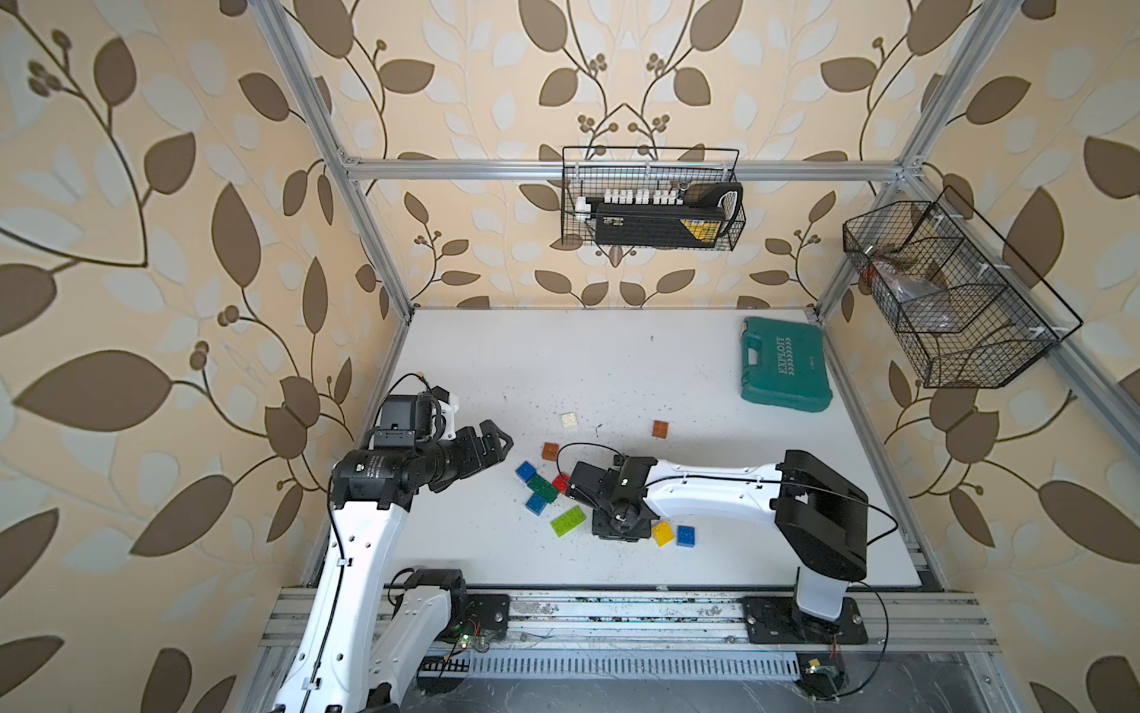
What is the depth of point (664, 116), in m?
0.860
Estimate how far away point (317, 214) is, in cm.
89.8
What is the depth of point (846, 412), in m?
1.030
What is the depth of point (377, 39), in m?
0.772
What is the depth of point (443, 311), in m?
1.250
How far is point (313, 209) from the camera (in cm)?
88.5
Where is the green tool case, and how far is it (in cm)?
(785, 362), 104.0 cm
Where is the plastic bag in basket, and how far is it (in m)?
(922, 299), 0.705 m
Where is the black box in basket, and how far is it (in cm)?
(706, 213), 84.1 cm
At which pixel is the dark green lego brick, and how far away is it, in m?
(544, 488), 0.897 m
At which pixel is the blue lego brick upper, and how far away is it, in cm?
(525, 470), 91.5 cm
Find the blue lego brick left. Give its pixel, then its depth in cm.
(535, 503), 86.7 cm
